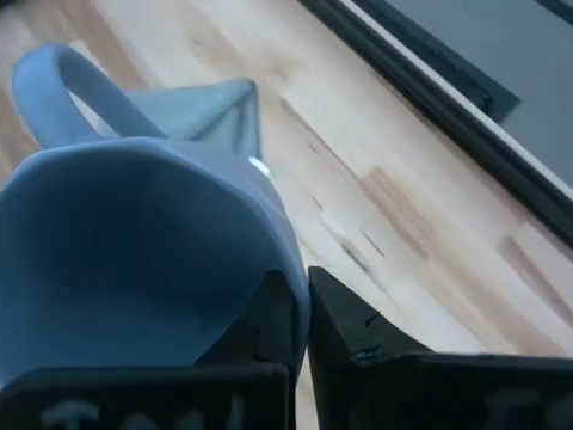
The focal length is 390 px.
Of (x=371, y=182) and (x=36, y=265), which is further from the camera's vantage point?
(x=371, y=182)

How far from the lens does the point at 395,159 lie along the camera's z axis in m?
0.370

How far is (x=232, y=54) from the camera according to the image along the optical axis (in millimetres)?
417

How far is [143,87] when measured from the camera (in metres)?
0.399

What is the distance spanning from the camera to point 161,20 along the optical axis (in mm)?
434

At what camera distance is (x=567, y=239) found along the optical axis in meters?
0.341

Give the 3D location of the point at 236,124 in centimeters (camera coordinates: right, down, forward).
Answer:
(-4.8, -8.6, 36.7)

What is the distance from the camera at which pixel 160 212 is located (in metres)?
0.149

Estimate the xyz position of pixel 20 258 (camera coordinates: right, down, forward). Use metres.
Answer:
(-0.077, 0.013, 0.106)

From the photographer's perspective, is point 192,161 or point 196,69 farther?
point 196,69

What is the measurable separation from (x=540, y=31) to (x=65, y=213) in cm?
188.8

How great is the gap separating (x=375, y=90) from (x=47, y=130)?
356 millimetres

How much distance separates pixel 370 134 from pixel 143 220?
0.279 meters

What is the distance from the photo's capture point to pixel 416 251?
33.8cm

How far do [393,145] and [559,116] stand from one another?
134.1cm

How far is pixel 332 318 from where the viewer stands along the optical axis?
2.95 inches

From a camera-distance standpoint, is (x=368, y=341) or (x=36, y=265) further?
(x=36, y=265)
